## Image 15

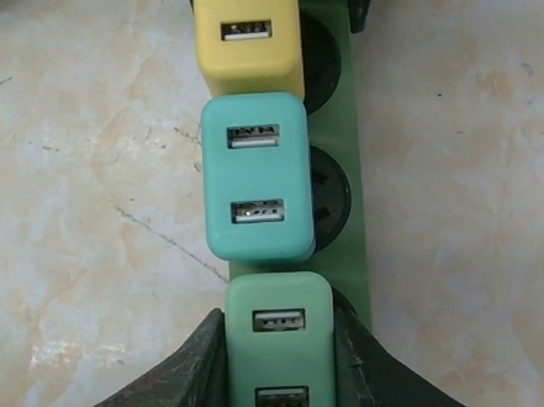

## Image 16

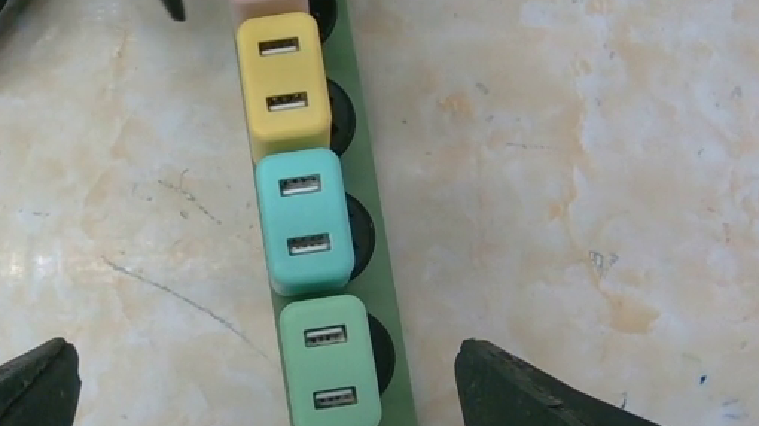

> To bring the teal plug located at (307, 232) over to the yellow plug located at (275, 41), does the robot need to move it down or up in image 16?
up
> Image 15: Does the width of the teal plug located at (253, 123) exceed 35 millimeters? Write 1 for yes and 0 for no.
0
